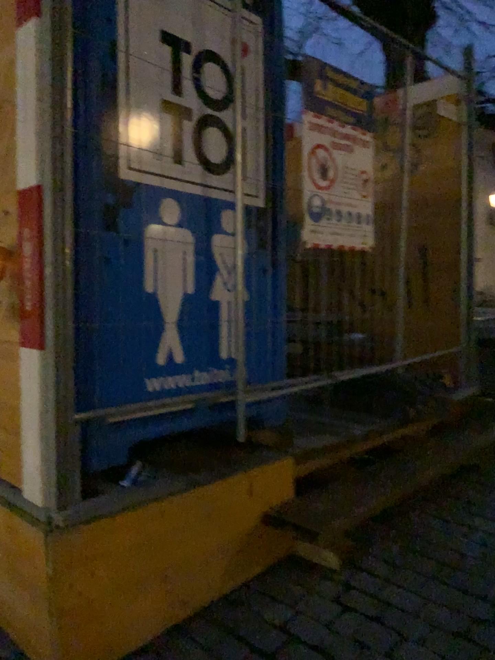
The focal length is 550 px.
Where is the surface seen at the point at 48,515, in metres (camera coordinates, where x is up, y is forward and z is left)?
(-0.59, 1.69, 0.61)

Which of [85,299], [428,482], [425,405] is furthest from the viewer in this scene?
[425,405]

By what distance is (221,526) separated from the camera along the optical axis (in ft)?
6.98

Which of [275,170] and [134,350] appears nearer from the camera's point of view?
[134,350]

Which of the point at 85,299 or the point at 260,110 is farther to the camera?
the point at 260,110

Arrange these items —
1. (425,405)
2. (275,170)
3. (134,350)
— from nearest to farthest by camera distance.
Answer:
(134,350) < (275,170) < (425,405)

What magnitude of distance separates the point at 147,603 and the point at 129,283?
1103 mm

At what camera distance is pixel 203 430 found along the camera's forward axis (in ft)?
8.69

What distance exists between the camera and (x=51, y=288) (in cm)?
169

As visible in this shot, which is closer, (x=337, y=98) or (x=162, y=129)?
(x=162, y=129)

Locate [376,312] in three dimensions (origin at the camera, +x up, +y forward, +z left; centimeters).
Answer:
(8, 428, -101)

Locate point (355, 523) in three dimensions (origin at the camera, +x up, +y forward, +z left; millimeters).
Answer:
(-854, 2342, -466)

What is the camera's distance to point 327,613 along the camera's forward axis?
78.6 inches

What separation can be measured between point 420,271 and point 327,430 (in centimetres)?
162

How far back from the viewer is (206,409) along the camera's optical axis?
2.33m

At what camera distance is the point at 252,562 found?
7.36 feet

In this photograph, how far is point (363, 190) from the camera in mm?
2938

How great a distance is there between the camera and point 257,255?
2.43m

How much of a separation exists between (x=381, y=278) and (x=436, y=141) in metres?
1.04

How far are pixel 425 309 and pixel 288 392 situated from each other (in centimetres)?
180

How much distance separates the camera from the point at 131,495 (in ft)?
6.06

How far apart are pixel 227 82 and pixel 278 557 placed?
6.65 ft

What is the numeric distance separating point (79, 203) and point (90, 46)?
0.53 m
